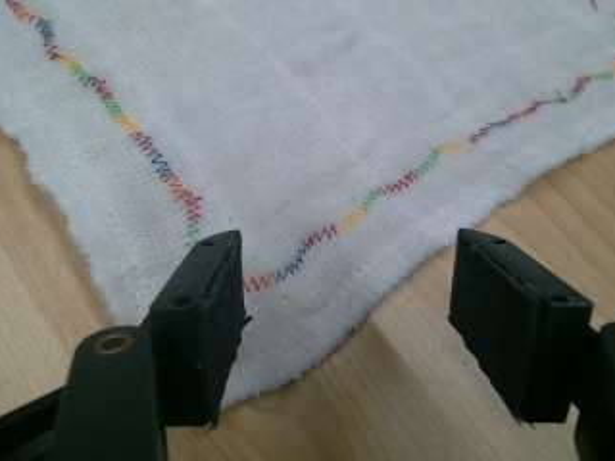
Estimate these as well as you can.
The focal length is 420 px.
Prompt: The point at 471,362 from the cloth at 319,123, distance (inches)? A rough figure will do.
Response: 4 inches

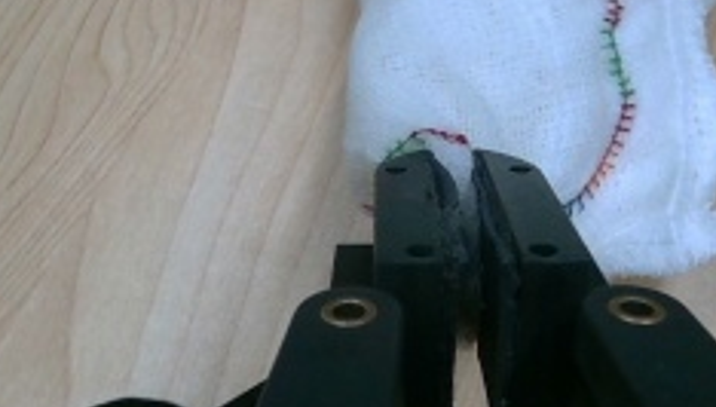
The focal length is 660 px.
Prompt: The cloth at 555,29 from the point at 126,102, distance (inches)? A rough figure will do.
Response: 4 inches

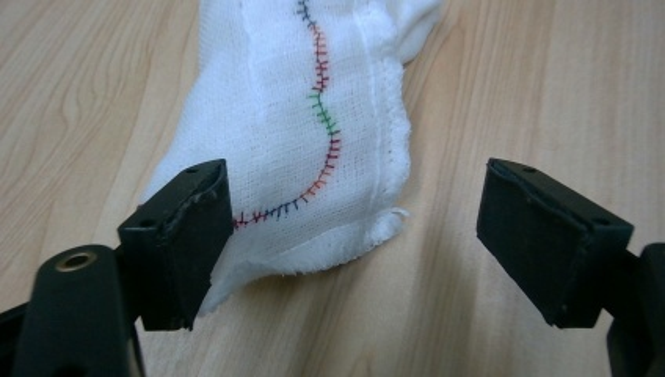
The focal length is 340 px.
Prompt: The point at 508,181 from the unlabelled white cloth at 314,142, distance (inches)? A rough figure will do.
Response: 2 inches

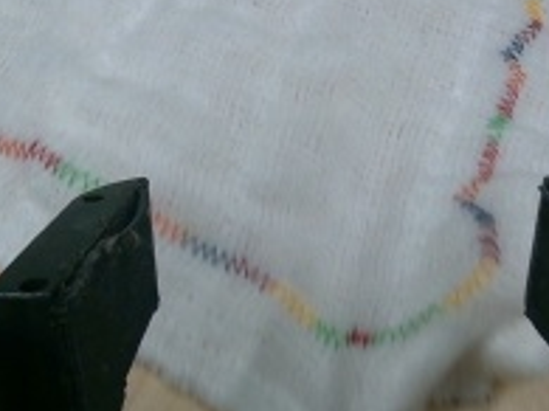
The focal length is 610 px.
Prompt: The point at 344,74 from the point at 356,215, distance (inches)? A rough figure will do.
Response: 2 inches

